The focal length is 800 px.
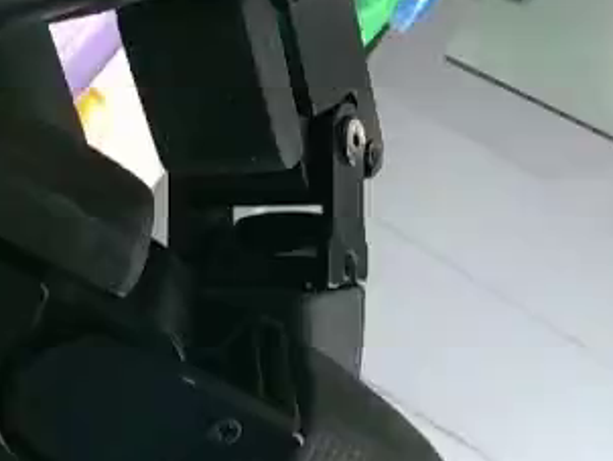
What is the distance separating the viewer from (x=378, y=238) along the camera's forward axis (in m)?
1.97

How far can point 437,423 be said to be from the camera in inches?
71.73

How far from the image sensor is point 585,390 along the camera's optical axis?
6.410 feet

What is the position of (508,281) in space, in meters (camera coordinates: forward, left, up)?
(2.016, -0.501, -0.124)

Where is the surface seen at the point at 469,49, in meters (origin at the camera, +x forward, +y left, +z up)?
(1.414, -0.292, 0.325)

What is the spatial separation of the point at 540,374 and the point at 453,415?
0.844ft

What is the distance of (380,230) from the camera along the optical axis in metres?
1.98

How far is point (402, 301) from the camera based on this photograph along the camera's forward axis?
6.306 ft

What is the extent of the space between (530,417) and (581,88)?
833 mm

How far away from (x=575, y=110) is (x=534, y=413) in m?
0.81

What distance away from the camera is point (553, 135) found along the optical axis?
224.0 cm

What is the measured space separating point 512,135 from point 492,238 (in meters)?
0.33

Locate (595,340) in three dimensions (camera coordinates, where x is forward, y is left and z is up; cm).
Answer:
(201.6, -71.4, -26.9)

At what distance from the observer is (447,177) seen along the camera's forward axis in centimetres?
208.5

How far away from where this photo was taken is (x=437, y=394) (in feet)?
6.07

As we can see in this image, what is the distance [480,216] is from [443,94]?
364mm

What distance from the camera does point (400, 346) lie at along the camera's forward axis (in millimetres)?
1875
